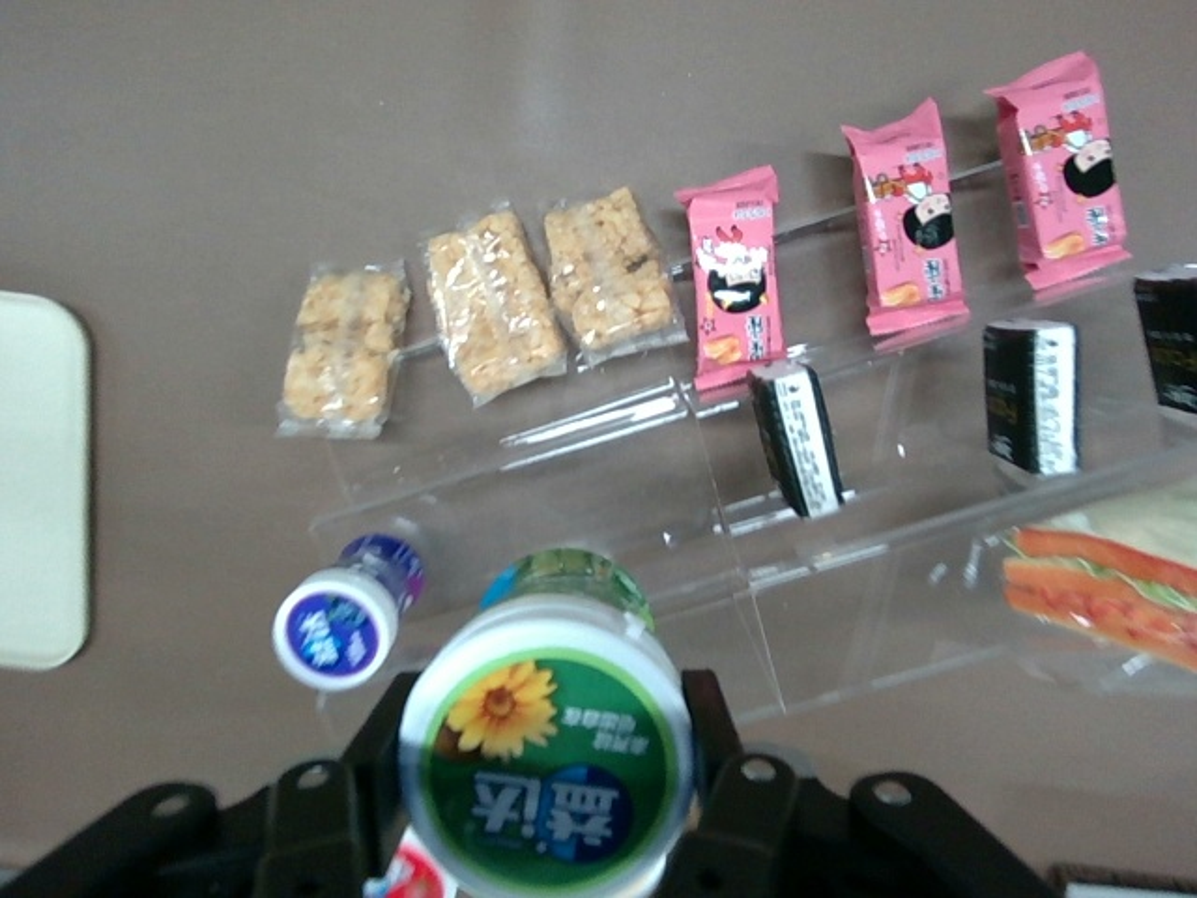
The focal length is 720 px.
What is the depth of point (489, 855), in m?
0.128
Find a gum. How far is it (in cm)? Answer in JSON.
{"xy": [547, 764], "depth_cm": 12.8}
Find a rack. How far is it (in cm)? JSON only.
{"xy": [825, 560], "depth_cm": 50.5}
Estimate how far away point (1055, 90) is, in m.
0.396
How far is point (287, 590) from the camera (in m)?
0.514
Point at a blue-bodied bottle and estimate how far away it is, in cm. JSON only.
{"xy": [346, 612], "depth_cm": 34.0}
